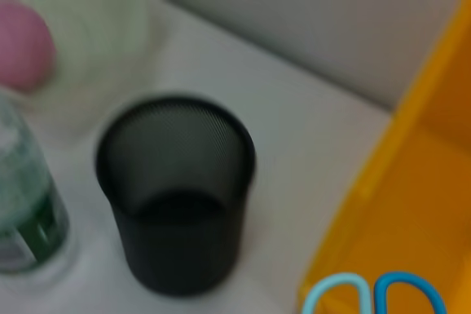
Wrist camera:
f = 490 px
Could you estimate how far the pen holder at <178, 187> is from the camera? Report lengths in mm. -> I'd say 346 millimeters.
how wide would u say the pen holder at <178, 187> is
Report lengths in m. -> Maybe 0.076 meters.
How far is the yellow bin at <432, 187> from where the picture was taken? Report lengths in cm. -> Roughly 40.4 centimeters from the viewpoint.
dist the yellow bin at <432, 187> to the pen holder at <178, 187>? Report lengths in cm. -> Best guess: 20.6 centimeters.
